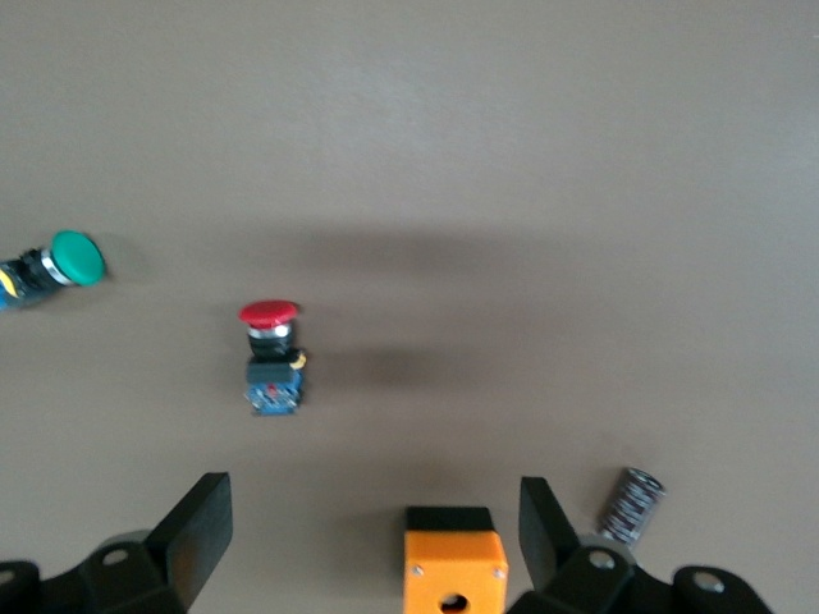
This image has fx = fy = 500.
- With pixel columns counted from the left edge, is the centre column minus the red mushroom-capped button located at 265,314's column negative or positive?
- Positive
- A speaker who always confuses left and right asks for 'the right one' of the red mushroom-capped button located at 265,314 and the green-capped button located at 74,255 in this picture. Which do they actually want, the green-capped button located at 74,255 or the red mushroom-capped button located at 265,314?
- The green-capped button
